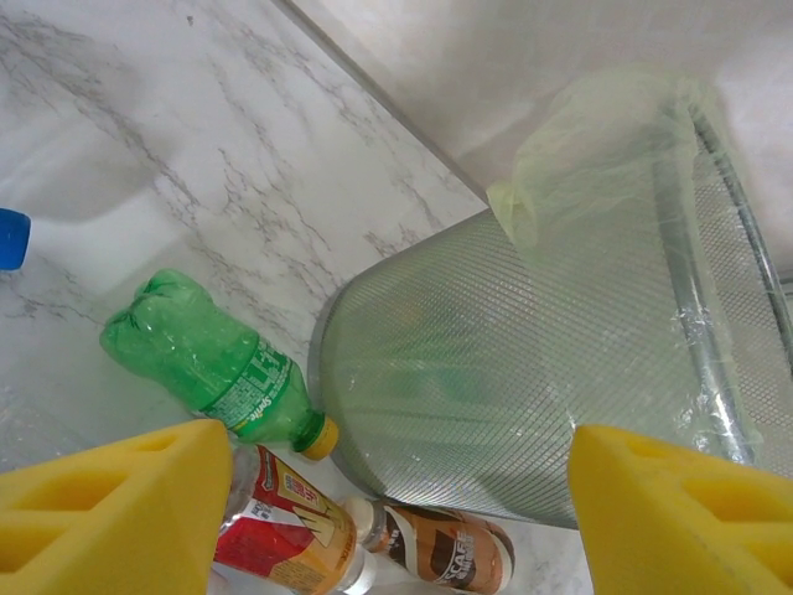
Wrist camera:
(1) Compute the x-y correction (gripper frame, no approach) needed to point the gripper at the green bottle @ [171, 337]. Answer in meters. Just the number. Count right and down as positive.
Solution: [-0.127, 0.080]
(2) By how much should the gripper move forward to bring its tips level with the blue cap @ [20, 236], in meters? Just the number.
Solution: 0.149
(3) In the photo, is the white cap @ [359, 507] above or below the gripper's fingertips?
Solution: below
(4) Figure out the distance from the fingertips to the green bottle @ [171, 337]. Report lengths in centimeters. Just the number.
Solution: 21.3
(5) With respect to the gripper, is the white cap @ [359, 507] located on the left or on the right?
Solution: left
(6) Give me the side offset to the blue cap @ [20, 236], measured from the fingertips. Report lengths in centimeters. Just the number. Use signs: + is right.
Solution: -18.9
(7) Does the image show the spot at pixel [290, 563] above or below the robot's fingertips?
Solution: below
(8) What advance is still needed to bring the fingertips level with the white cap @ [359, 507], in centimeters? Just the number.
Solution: 16.2
